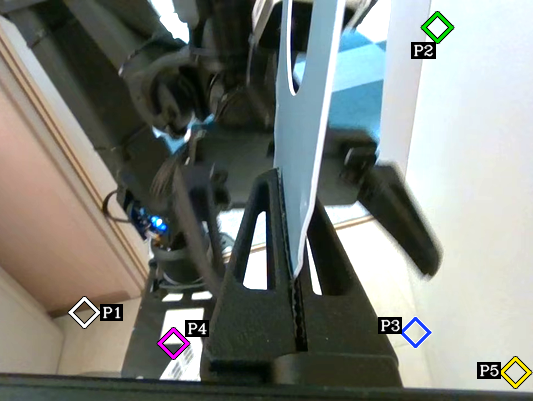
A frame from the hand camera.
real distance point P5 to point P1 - 118.9cm
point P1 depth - 118.8cm
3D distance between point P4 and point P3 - 73.8cm
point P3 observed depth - 98.2cm
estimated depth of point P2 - 75.3cm
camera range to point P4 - 49.2cm
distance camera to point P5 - 49.0cm
